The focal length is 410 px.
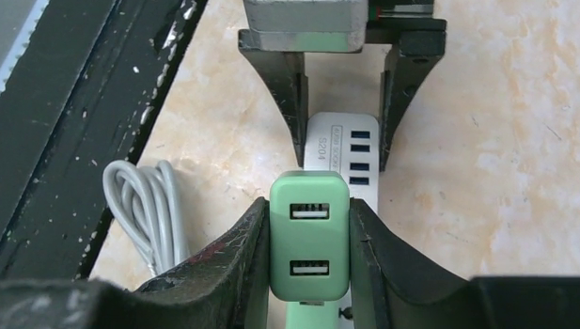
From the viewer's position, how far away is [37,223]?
12.19 inches

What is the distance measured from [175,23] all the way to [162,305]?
0.326 meters

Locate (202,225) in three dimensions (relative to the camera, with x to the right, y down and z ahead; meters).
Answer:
(-0.062, 0.043, 0.297)

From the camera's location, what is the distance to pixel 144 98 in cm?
32.3

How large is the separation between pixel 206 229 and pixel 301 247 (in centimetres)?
18.1

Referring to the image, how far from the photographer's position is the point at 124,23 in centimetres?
33.8

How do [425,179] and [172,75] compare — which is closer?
[425,179]

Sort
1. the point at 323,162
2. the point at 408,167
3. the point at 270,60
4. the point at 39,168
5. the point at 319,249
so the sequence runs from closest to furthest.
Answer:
the point at 319,249 → the point at 270,60 → the point at 323,162 → the point at 408,167 → the point at 39,168

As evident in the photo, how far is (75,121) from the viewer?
32.5 centimetres

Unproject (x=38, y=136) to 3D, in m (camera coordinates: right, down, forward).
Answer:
(-0.188, -0.021, 0.320)

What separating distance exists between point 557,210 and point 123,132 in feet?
1.056

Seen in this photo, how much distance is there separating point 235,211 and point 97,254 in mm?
104

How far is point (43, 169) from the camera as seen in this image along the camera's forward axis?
31.8 cm

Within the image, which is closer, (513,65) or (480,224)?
(480,224)

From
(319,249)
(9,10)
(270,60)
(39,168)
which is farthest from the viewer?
(9,10)

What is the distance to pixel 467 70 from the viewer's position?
0.298 meters

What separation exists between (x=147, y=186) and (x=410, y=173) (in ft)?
0.590

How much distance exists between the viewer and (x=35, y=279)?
30.1 centimetres

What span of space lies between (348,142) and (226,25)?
147 millimetres

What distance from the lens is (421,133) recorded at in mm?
292

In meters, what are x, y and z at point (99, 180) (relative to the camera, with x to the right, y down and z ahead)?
(-0.140, 0.011, 0.312)

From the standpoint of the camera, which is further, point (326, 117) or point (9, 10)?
point (9, 10)

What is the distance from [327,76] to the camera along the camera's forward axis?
12.23 inches
